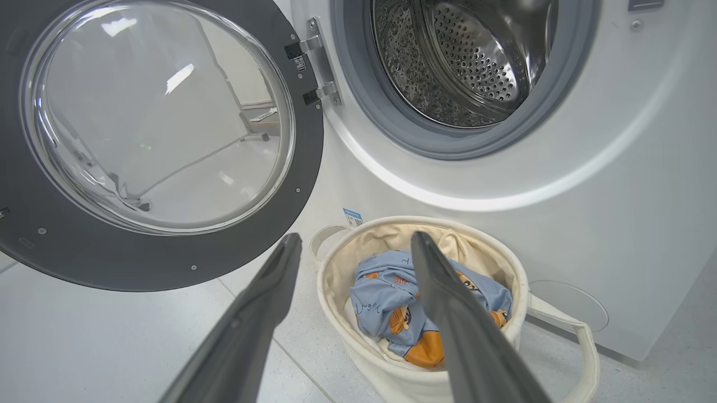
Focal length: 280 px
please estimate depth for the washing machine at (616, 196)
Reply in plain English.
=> 28 cm from the camera.
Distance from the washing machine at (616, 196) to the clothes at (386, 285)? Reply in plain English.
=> 29 cm
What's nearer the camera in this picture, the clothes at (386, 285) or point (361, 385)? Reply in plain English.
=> The clothes at (386, 285), by the look of it.
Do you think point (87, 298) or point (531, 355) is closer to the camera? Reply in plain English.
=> That's point (531, 355).
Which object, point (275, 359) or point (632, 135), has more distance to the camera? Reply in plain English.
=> The more distant is point (275, 359).
